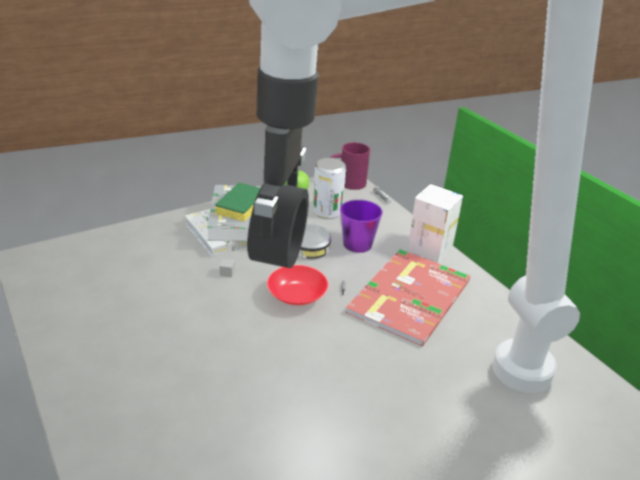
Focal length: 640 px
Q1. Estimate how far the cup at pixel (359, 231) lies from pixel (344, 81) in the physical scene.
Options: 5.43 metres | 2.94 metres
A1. 2.94 metres

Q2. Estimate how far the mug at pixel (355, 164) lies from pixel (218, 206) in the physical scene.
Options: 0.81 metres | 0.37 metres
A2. 0.37 metres

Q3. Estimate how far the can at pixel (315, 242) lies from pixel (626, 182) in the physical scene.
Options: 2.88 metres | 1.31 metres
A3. 2.88 metres

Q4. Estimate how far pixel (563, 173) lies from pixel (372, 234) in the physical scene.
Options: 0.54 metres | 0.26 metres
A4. 0.54 metres

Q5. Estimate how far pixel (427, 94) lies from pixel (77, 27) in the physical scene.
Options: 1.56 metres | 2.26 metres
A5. 2.26 metres

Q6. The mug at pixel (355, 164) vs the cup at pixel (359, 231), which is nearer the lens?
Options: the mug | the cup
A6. the cup

